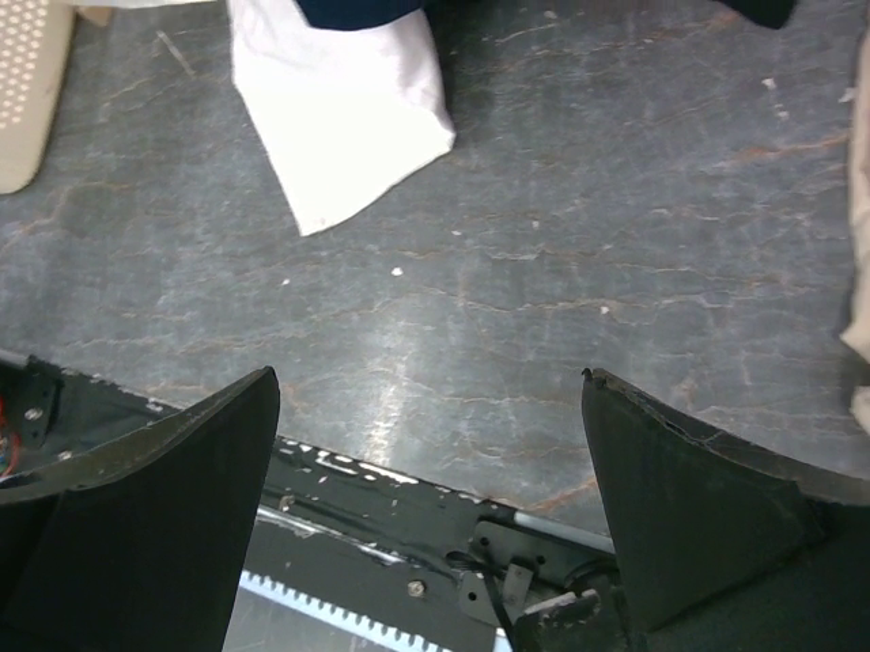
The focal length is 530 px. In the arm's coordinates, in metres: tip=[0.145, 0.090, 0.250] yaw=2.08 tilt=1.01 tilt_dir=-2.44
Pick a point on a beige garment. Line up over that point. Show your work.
Beige garment: pixel (857, 336)
Where the gripper would land: (528, 382)
Offset right in the image ≈ 0.199 m
Offset up in the image ≈ 0.029 m
Image right, in the arm's axes = (cos(yaw), sin(yaw)) = (cos(2.08), sin(2.08)) = (-0.487, 0.873)
Image up, in the arm's axes = (-sin(yaw), cos(yaw)) = (-0.873, -0.487)
Move = offset right * image right + offset up * image up = 0.199 * (-0.487, 0.873) + 0.029 * (-0.873, -0.487) = (-0.122, 0.160) m
Target = tip + move = (0.145, 0.090) + (-0.122, 0.160) = (0.023, 0.250) m
Length of the move = sqrt((-0.122)^2 + 0.160^2) = 0.201 m
Lined up before the move (within 0.02 m)? 0.201 >= 0.02, so no
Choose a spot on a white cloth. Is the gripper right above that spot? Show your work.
White cloth: pixel (345, 105)
Where the gripper would land: (528, 382)
Offset right in the image ≈ -0.135 m
Offset up in the image ≈ 0.217 m
Image right, in the arm's axes = (cos(yaw), sin(yaw)) = (cos(2.08), sin(2.08)) = (-0.487, 0.873)
Image up, in the arm's axes = (-sin(yaw), cos(yaw)) = (-0.873, -0.487)
Move = offset right * image right + offset up * image up = -0.135 * (-0.487, 0.873) + 0.217 * (-0.873, -0.487) = (-0.124, -0.224) m
Target = tip + move = (0.145, 0.090) + (-0.124, -0.224) = (0.021, -0.134) m
Length of the move = sqrt((-0.124)^2 + (-0.224)^2) = 0.256 m
Lined up (within 0.02 m)? 0.256 >= 0.02, so no
